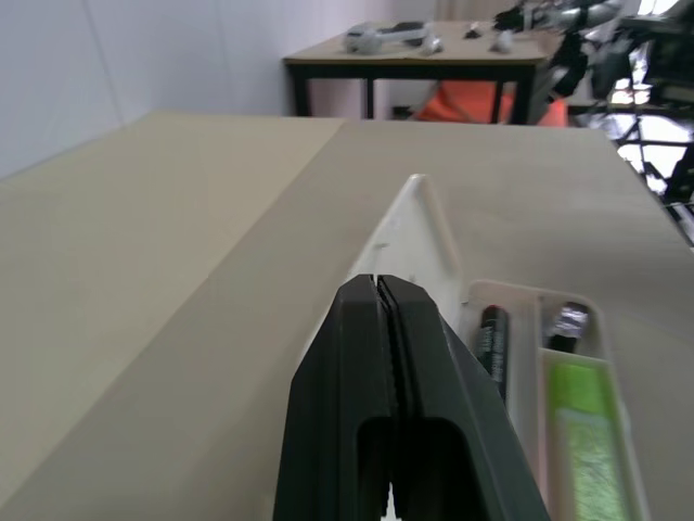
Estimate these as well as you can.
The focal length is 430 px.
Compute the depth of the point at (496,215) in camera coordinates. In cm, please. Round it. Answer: It's about 41 cm away.
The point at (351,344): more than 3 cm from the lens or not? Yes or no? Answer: Yes
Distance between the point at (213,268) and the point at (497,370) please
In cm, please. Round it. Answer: About 23 cm apart.
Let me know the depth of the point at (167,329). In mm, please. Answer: 289 mm or so.
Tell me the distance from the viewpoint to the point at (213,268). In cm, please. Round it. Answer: Roughly 35 cm.
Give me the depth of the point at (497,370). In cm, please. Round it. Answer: I'd estimate 23 cm.
